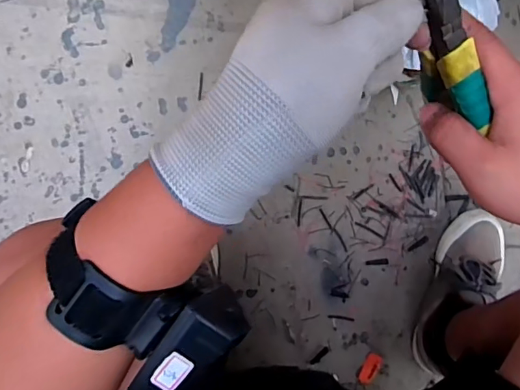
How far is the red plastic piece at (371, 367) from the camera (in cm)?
80.7
